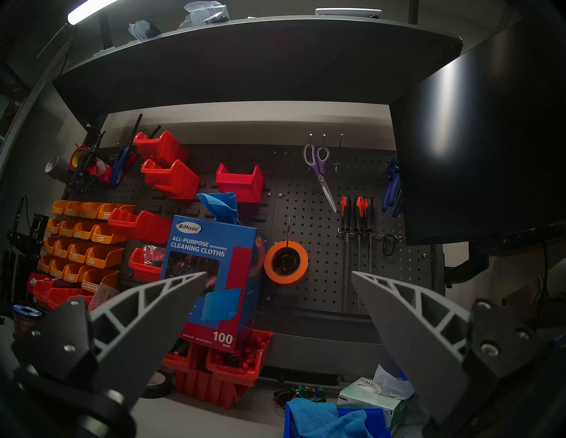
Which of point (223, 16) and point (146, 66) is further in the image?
point (146, 66)

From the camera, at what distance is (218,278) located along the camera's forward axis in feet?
1.310

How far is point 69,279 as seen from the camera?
570mm

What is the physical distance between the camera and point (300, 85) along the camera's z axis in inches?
26.42

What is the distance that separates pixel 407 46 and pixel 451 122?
311mm

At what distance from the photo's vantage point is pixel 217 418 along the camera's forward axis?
0.351 meters

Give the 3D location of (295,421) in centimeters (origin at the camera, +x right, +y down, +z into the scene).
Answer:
(2.6, 32.6, 29.1)

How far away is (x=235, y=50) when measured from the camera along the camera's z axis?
565 mm

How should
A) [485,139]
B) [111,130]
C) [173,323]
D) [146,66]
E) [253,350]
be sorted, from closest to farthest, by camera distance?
[173,323] < [485,139] < [253,350] < [146,66] < [111,130]

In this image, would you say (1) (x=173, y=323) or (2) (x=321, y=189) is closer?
(1) (x=173, y=323)

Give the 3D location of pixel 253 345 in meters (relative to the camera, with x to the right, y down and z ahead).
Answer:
(-0.052, 0.262, 0.417)

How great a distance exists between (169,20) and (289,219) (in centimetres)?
121.5

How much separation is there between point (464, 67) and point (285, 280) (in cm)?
59.5

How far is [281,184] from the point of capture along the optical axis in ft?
2.202

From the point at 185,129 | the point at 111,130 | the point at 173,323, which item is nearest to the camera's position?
the point at 173,323

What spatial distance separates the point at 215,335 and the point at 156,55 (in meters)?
0.797

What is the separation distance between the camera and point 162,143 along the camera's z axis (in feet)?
1.971

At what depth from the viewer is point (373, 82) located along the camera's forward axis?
620mm

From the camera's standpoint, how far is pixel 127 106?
2.666 ft

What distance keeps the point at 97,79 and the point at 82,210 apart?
1.631 feet

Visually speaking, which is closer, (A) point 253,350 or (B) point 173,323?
(B) point 173,323

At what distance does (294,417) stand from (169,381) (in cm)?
30.7

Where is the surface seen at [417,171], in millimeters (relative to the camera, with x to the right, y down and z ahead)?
(279, -91, 406)
